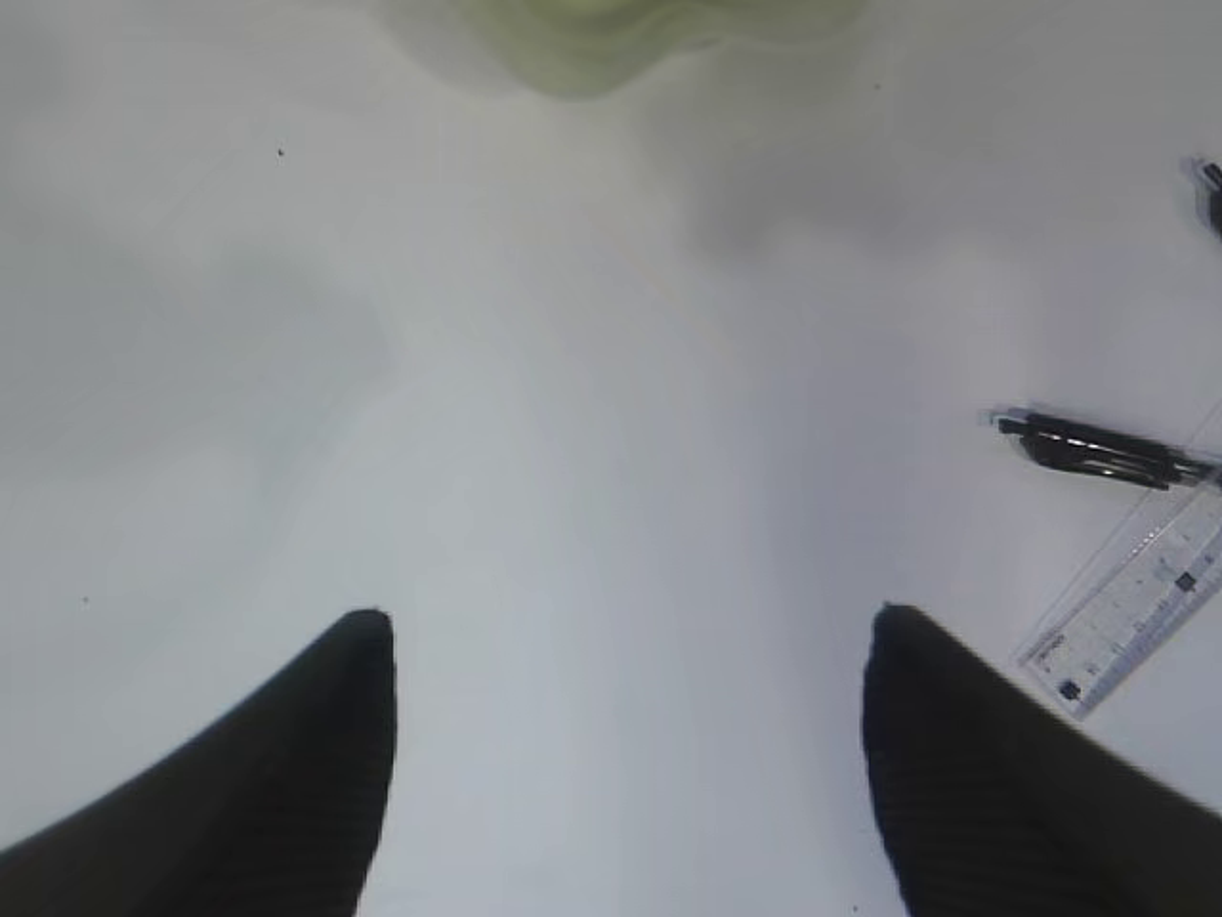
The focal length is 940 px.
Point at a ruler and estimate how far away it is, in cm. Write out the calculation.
Position in the image: (1169, 577)
Edge pixels: (1116, 568), (1175, 630)
Size in pixels = sqrt((1175 - 1116)**2 + (630 - 568)**2) = 86 px
True size ~ 2.8 cm
Depth = focal length * true size / size in pixels = 940 * 2.8 / 86 = 30.6 cm
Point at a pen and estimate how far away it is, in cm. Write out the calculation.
Position in the image: (1072, 447)
Edge pixels: (998, 429), (1204, 479)
Size in pixels = sqrt((1204 - 998)**2 + (479 - 429)**2) = 212 px
True size ~ 6.7 cm
Depth = focal length * true size / size in pixels = 940 * 6.7 / 212 = 29.7 cm
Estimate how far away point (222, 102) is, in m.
0.306
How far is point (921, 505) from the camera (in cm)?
30.7
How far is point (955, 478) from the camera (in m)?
0.306
